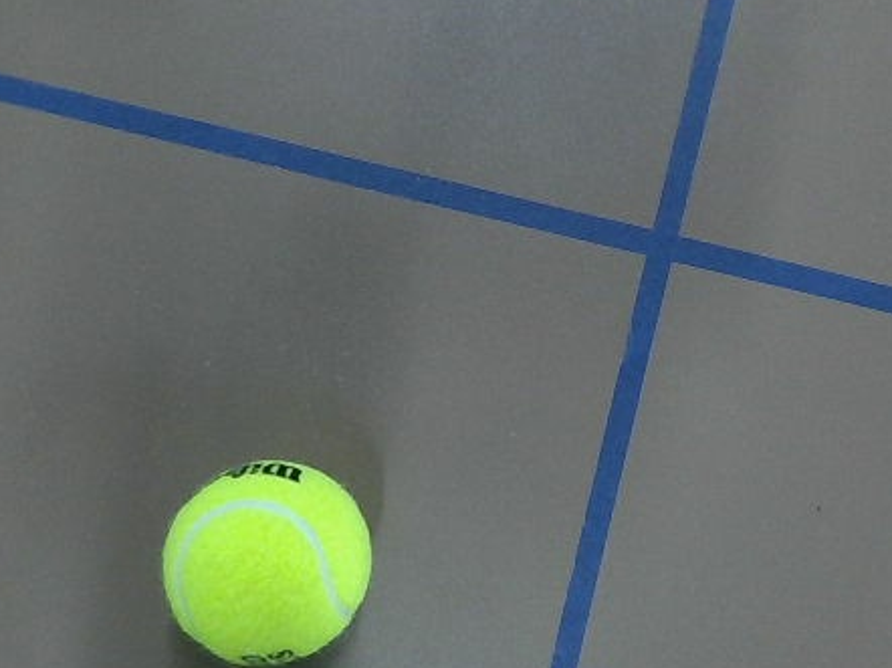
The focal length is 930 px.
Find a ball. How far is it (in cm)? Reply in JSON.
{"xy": [265, 553], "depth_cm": 29.2}
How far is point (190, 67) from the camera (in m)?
0.35
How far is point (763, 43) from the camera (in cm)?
35.8
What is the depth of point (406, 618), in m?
0.36
